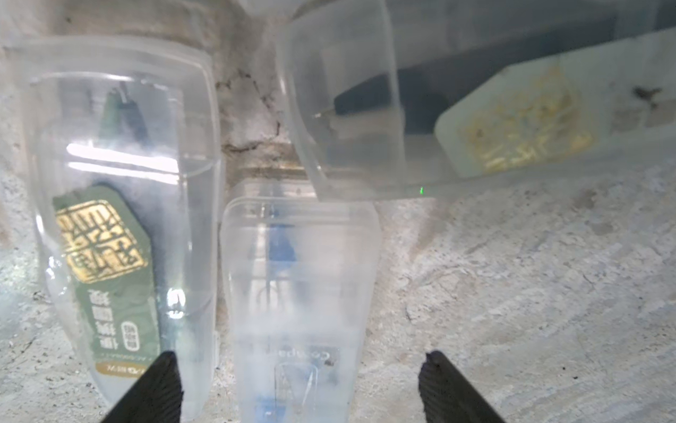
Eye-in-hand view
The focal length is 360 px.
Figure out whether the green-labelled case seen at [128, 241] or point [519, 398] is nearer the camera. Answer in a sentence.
Measured from the camera, the closer of point [519, 398] and the green-labelled case seen at [128, 241] is the green-labelled case seen at [128, 241].
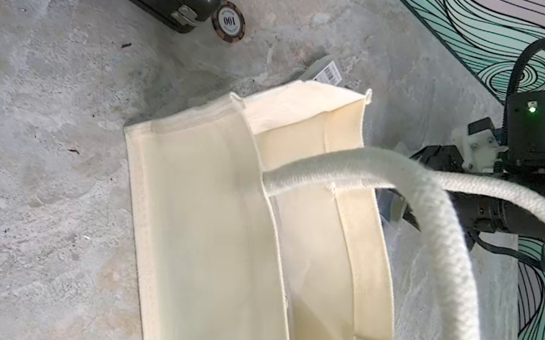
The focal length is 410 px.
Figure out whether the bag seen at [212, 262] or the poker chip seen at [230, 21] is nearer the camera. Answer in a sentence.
Measured from the camera, the closer of the poker chip seen at [230, 21] and the bag seen at [212, 262] is the bag.
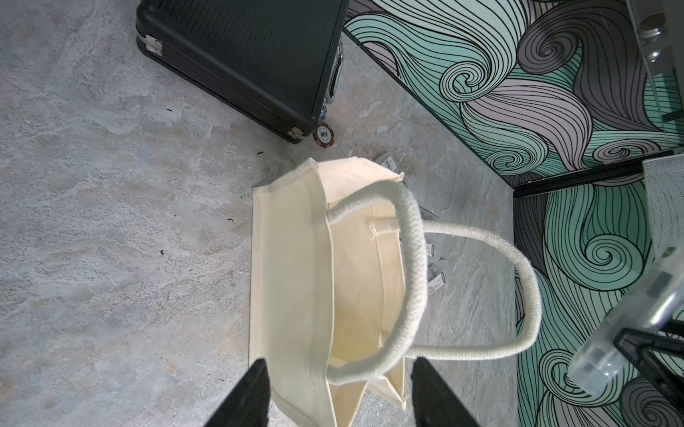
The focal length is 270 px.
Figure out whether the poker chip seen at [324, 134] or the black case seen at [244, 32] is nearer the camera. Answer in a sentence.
Measured from the camera, the closer of the black case seen at [244, 32] and the poker chip seen at [324, 134] is the black case.
